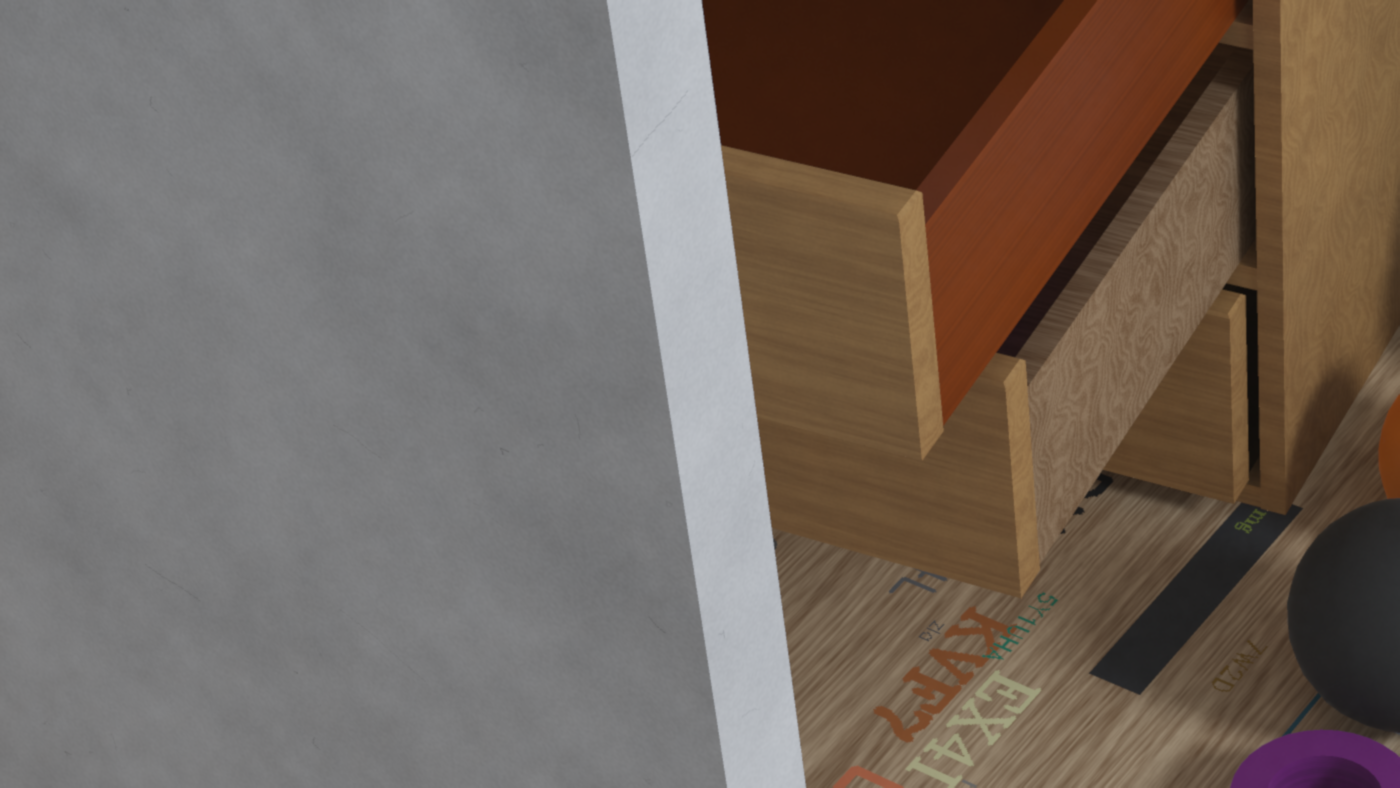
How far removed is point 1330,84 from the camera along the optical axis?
1.045 meters

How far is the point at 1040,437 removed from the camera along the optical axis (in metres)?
0.943

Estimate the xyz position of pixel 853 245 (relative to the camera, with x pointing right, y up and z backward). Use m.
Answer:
(0.036, 0.035, -0.835)

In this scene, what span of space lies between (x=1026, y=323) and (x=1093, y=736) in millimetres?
122

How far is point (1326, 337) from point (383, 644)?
516 millimetres

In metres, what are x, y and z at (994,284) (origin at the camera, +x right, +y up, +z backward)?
(0.073, 0.027, -0.889)

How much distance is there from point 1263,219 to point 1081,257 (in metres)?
0.056

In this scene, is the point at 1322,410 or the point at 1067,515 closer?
the point at 1067,515

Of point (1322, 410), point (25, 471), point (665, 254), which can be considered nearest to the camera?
point (665, 254)

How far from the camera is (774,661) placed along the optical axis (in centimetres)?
60.9

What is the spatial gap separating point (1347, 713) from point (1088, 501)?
0.137 meters

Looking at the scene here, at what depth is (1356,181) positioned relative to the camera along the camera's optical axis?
3.579ft

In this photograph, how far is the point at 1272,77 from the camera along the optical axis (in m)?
1.005

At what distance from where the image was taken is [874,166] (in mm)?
962

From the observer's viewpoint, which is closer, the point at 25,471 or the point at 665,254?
the point at 665,254

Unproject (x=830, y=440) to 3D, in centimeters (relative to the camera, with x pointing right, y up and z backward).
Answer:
(3.5, -1.2, -95.1)

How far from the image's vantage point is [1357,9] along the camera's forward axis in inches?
41.38

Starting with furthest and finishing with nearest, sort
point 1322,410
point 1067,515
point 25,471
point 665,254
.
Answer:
1. point 1322,410
2. point 1067,515
3. point 25,471
4. point 665,254

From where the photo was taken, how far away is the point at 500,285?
1.855 feet

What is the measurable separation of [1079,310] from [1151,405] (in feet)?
0.493

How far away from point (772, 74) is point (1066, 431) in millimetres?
132

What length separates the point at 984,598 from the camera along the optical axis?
109.4 centimetres
